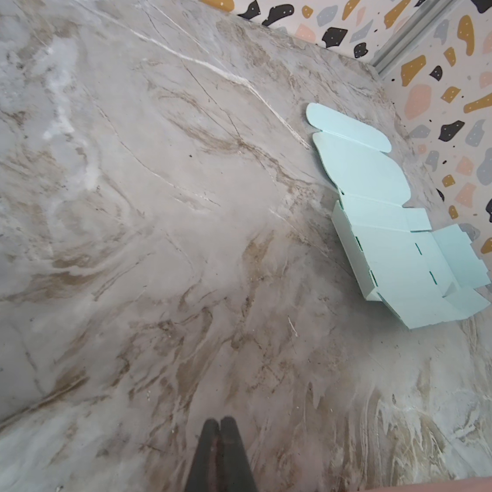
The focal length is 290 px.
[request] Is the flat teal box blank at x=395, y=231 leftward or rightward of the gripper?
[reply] Right.
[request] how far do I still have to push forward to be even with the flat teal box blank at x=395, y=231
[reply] 343 millimeters.
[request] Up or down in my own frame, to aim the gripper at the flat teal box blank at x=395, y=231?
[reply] Down.
